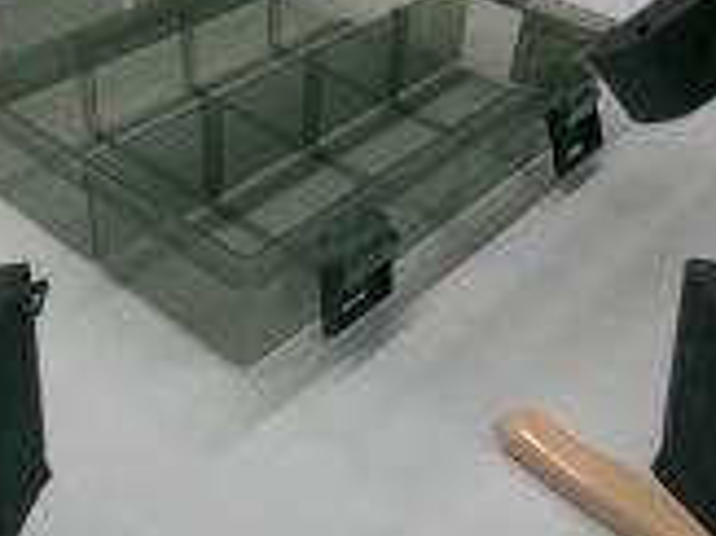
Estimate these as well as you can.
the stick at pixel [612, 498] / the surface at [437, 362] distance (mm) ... 62
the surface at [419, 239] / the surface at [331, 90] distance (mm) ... 70
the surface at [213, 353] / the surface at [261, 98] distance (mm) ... 92
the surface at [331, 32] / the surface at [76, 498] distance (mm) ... 257
